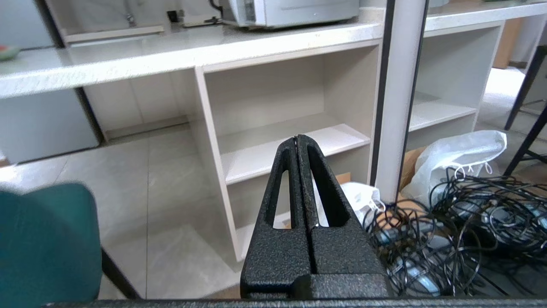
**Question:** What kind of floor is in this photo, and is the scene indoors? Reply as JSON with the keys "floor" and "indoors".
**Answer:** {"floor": "light tiles", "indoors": true}

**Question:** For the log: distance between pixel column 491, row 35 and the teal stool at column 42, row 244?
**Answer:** About 149.5 cm.

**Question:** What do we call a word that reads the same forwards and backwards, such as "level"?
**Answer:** A word that reads the same in both directions is called a palindrome.

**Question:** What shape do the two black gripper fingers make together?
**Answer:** Together they form a tall, tapering shape that is narrow at the top and wider at the bottom.

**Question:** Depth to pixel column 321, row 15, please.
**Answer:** About 83.8 cm.

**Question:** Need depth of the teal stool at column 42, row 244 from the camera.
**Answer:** About 34.0 cm.

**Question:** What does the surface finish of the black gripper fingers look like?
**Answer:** The black gripper fingers have a grainy, speckled finish.

